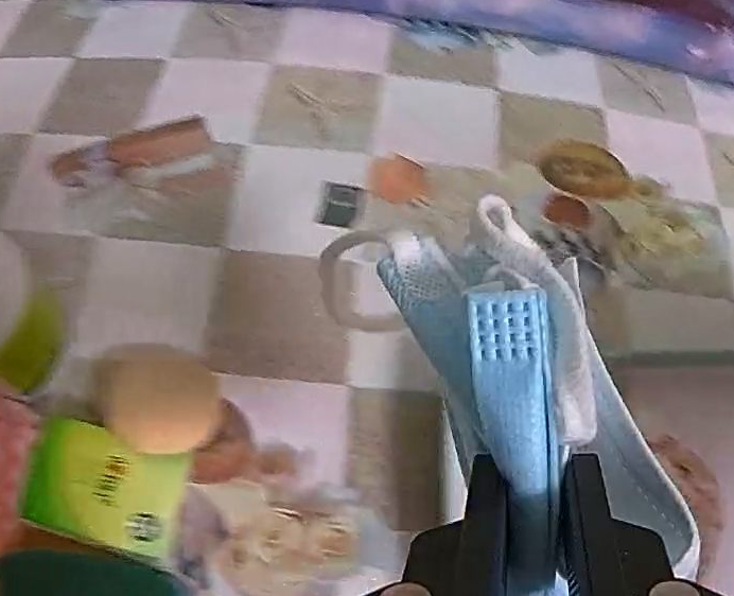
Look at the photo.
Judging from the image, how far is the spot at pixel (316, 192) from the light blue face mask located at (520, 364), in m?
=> approximately 0.222 meters
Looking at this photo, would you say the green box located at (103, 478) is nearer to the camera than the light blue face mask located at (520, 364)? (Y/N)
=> N
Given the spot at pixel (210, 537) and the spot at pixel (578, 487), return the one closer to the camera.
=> the spot at pixel (578, 487)
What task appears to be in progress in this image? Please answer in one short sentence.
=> A gripper is holding a light blue face mask above a patterned surface.
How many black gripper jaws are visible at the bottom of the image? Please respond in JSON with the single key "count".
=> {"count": 2}
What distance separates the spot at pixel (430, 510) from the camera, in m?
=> approximately 0.256 meters
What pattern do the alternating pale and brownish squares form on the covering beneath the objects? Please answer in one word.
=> Checkered
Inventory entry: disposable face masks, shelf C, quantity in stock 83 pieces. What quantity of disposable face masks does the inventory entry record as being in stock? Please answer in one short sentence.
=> The entry records 83 pieces in stock.
